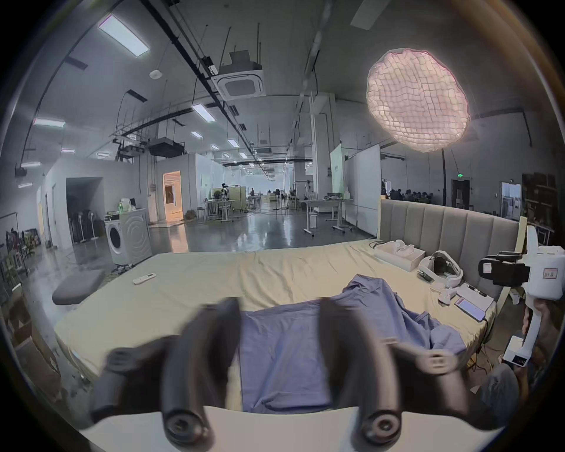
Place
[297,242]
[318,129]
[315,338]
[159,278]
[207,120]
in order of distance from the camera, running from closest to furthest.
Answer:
[315,338]
[159,278]
[297,242]
[207,120]
[318,129]

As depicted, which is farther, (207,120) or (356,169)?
(207,120)

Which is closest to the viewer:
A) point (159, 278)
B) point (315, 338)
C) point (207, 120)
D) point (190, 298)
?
point (315, 338)

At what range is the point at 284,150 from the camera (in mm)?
7086

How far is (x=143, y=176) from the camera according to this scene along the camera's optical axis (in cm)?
525.9

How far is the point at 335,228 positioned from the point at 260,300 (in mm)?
3613

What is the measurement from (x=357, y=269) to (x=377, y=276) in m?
0.125

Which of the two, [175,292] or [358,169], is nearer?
[175,292]

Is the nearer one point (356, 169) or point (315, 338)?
point (315, 338)

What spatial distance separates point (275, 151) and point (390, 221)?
271.03 inches

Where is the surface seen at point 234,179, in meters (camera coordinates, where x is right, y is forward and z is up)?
(-2.042, 6.740, 2.006)

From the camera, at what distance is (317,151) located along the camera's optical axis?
221.14 inches

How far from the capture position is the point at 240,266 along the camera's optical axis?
0.962 m

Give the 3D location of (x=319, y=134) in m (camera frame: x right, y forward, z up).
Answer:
(1.378, 5.525, 3.461)

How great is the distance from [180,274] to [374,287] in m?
1.015

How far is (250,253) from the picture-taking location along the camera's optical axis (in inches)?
46.20

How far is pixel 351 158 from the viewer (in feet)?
12.475

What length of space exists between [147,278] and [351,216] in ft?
14.218

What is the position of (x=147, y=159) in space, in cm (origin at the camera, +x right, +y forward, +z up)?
(-574.7, 521.8, 286.6)

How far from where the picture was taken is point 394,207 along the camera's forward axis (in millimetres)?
1077

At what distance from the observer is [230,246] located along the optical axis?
3018 millimetres

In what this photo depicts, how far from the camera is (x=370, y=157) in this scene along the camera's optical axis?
2818 millimetres

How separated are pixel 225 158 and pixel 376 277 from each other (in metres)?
7.496
